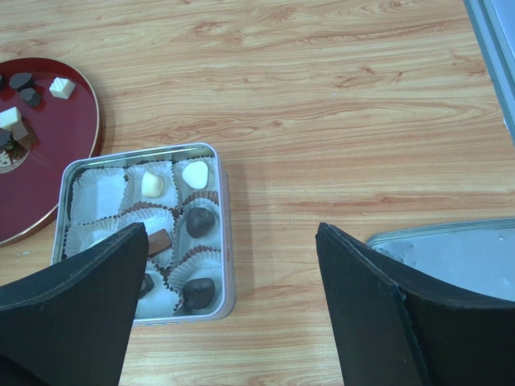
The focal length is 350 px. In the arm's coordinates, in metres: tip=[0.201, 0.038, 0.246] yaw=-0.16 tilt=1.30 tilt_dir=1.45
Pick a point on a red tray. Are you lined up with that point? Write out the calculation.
Red tray: at (54, 160)
Spot straight below the gripper: (265, 297)
Error right in the image ≈ -0.280 m
Error up in the image ≈ 0.184 m
Image right, in the arm's axes = (cos(yaw), sin(yaw)) = (cos(-0.16), sin(-0.16)) = (0.987, -0.159)
Image up, in the arm's axes = (-sin(yaw), cos(yaw)) = (0.159, 0.987)
Move = error right · image right + error up · image up = -0.280 · (0.987, -0.159) + 0.184 · (0.159, 0.987) = (-0.247, 0.226) m
Goal = tip + move = (0.201, 0.038) + (-0.247, 0.226) = (-0.046, 0.264) m
Length of the move = √((-0.247)² + 0.226²) = 0.335 m
Lined up (within 0.02 m)? 0.335 ≥ 0.02, so no
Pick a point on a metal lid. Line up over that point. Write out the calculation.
Metal lid: at (473, 258)
Spot straight below the gripper: (265, 297)
Error right in the image ≈ 0.211 m
Error up in the image ≈ 0.034 m
Image right, in the arm's axes = (cos(yaw), sin(yaw)) = (cos(-0.16), sin(-0.16)) = (0.987, -0.159)
Image up, in the arm's axes = (-sin(yaw), cos(yaw)) = (0.159, 0.987)
Move = error right · image right + error up · image up = 0.211 · (0.987, -0.159) + 0.034 · (0.159, 0.987) = (0.214, 0.000) m
Goal = tip + move = (0.201, 0.038) + (0.214, 0.000) = (0.415, 0.038) m
Length of the move = √(0.214² + 0.000²) = 0.214 m
Lined up already (within 0.02 m)? 0.214 ≥ 0.02, so no
